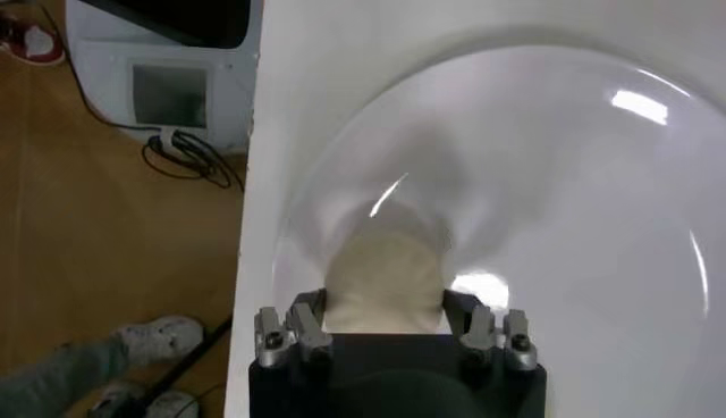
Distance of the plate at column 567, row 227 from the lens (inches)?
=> About 9.7 inches.
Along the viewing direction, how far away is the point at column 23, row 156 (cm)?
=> About 108.1 centimeters.
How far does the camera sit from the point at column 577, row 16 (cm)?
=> About 23.9 centimeters.
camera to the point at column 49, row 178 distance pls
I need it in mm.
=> About 1079 millimeters.
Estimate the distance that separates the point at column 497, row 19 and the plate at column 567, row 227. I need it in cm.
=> About 14.5 centimeters.
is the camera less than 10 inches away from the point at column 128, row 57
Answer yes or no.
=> No.
